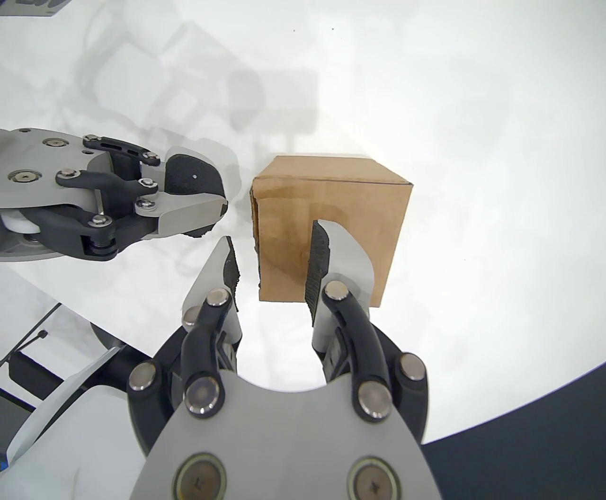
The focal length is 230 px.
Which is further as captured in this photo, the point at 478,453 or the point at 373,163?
the point at 478,453

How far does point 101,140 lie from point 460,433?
0.632m

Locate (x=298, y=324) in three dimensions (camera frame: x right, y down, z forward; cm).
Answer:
(0.8, 10.2, 27.9)

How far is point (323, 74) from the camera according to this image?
0.157 m

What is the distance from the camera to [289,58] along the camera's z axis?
0.507ft

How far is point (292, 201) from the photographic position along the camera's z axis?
0.118 meters

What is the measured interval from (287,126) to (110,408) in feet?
1.603

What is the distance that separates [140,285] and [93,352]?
1699mm

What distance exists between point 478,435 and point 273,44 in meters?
0.645

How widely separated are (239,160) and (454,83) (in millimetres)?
172

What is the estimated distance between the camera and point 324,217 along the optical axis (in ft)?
0.393

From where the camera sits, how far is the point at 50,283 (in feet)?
0.918

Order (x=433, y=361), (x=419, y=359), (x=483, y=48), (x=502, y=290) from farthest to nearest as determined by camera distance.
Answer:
(x=433, y=361), (x=502, y=290), (x=483, y=48), (x=419, y=359)

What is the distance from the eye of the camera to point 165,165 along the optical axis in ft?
0.440

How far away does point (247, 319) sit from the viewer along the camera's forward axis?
28.3 cm

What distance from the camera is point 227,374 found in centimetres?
6.3

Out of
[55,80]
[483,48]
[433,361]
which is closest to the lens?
[483,48]

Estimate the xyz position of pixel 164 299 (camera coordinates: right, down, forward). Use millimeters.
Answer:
(-155, 70, 277)

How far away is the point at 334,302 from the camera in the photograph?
0.083 m

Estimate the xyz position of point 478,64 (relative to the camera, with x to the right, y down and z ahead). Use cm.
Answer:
(13.2, -12.4, 14.3)

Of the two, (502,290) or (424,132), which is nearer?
(424,132)

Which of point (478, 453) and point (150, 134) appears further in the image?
point (478, 453)

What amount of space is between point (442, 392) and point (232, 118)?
0.445 m
